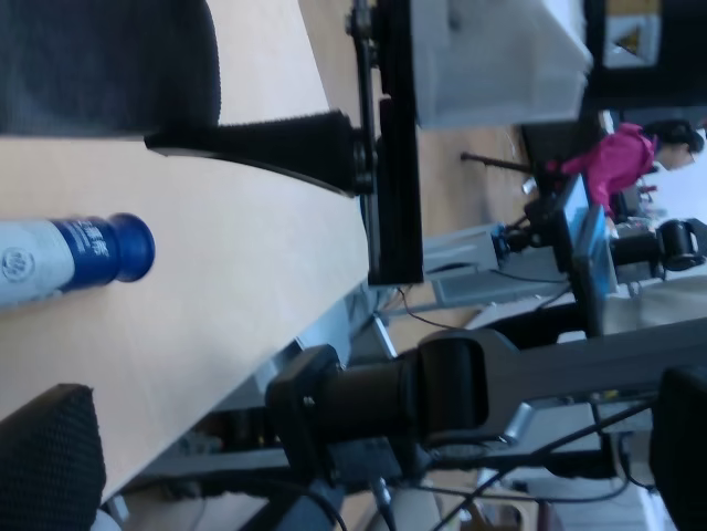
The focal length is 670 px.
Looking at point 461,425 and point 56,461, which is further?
point 461,425

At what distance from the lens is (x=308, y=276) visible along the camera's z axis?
739 millimetres

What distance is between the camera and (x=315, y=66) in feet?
2.786

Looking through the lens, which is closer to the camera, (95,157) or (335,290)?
(95,157)

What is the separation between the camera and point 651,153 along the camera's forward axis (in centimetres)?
387.0

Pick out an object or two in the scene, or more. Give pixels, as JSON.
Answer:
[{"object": "block", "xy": [166, 62]}]

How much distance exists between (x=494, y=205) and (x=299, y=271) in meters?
3.932

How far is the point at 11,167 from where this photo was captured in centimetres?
42.7

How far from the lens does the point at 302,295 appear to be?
720 mm

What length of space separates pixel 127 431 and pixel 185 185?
211mm

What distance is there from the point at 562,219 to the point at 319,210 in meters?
0.525

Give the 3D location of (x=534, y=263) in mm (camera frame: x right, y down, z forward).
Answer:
(345, -5, 1316)

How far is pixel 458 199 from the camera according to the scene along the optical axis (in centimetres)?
381.5

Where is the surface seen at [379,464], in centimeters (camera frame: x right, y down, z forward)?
(1.9, 16.5, 56.5)

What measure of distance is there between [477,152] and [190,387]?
4034mm

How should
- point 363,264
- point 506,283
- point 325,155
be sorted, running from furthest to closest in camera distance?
point 506,283, point 363,264, point 325,155

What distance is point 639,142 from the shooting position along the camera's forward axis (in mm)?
3950

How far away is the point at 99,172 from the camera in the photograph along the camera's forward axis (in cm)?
49.3
